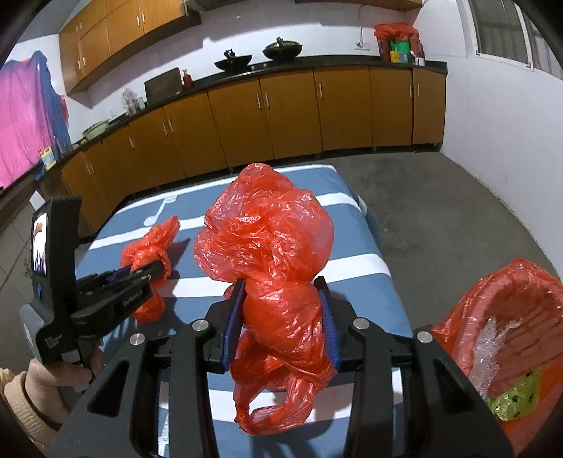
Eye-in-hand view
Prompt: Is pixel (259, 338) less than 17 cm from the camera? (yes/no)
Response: yes

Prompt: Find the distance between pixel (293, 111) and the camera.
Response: 1.358 m

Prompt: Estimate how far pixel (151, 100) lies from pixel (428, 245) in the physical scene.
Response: 2.472 m

